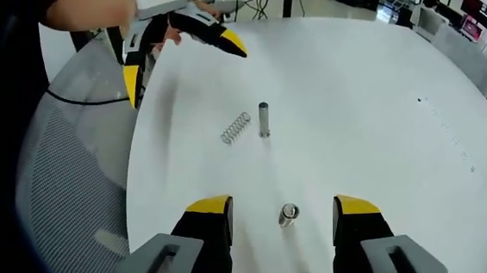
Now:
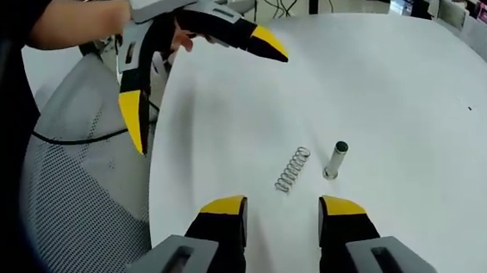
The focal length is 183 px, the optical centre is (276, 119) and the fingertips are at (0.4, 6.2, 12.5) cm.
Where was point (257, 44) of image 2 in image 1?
[225, 42]
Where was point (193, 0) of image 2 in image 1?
[182, 6]
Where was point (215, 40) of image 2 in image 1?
[195, 38]
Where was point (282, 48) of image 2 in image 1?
[243, 47]
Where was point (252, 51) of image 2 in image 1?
[221, 48]
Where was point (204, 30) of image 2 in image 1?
[188, 29]
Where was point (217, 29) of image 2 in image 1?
[197, 29]
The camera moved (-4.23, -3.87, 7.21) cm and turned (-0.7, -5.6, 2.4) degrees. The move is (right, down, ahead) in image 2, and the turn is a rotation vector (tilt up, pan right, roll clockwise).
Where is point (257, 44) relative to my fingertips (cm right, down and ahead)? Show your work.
Match in image 1: (225, 42)
Lens distortion: too large to triangulate
Depth by eye ≈ 15.4 cm
Right of the camera ≈ -1.7 cm
Down from the camera ≈ -6.7 cm
From the fingertips = (right, down, depth) - fingertips = (-1.7, -6.7, 15.4) - (0.4, 6.2, 12.5) = (-2.1, -12.9, 2.9) cm
Between the fingers? no
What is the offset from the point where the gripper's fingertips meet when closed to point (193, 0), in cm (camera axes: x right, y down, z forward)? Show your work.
Match in image 1: (182, 6)
Lens distortion: too large to triangulate
Depth by eye ≈ 13.5 cm
Right of the camera ≈ -8.0 cm
Down from the camera ≈ -11.4 cm
From the fingertips = (right, down, depth) - fingertips = (-8.0, -11.4, 13.5) - (0.4, 6.2, 12.5) = (-8.4, -17.6, 1.0) cm
Between the fingers? no
